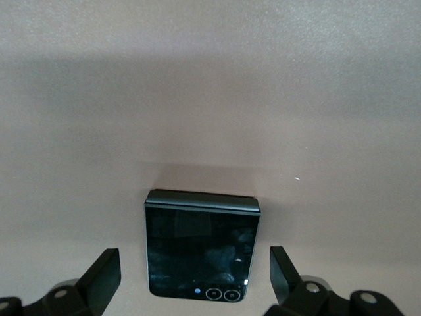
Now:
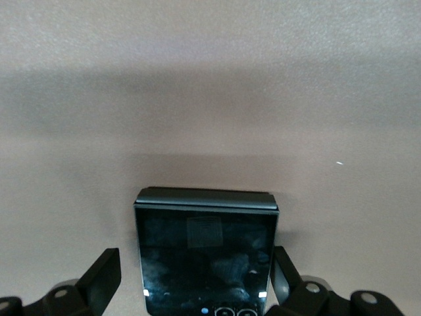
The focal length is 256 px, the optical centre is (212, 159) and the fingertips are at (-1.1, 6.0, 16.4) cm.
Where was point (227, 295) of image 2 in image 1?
[216, 279]
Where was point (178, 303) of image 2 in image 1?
[176, 285]
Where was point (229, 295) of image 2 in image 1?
[218, 278]
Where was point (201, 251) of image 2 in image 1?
[196, 242]
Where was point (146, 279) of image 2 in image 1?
[150, 264]
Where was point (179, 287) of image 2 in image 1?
[177, 271]
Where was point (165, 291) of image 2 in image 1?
[165, 275]
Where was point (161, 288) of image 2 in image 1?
[162, 272]
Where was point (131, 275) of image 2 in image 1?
[139, 259]
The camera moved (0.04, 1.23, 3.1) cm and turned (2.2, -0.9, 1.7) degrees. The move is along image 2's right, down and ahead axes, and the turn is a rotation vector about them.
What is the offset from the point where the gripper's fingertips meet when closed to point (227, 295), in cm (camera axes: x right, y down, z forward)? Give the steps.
Match in image 1: (216, 279)
Lens distortion: small
With the camera's turn undone = (216, 279) rotated by (-2.2, 0.9, -1.7) degrees = (224, 291)
Disparity in y = 291 − 295 = -4 px, too small to triangulate
Depth ≈ 14.5 cm
Right of the camera = (x − centre x) × depth ÷ focal length = (227 − 212) × 14.5 ÷ 256 = 0.8 cm
Down from the camera = (y − centre y) × depth ÷ focal length = (295 − 159) × 14.5 ÷ 256 = 7.7 cm
Offset = (right, down, depth) − fingertips = (0.8, 7.7, 14.5) − (-1.1, 6.0, 16.4) = (1.9, 1.7, -1.9) cm
Between the fingers? maybe
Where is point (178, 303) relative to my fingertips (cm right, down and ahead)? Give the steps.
Match in image 1: (176, 285)
Lens distortion: small
With the camera's turn undone = (176, 285) rotated by (-2.2, 0.9, -1.7) degrees = (183, 298)
Disparity in x = 183 − 178 = 5 px, too small to triangulate
Depth ≈ 14.9 cm
Right of the camera = (x − centre x) × depth ÷ focal length = (178 − 212) × 14.9 ÷ 256 = -2.0 cm
Down from the camera = (y − centre y) × depth ÷ focal length = (303 − 159) × 14.9 ÷ 256 = 8.4 cm
Offset = (right, down, depth) − fingertips = (-2.0, 8.4, 14.9) − (-1.1, 6.0, 16.4) = (-0.9, 2.4, -1.5) cm
Between the fingers? no
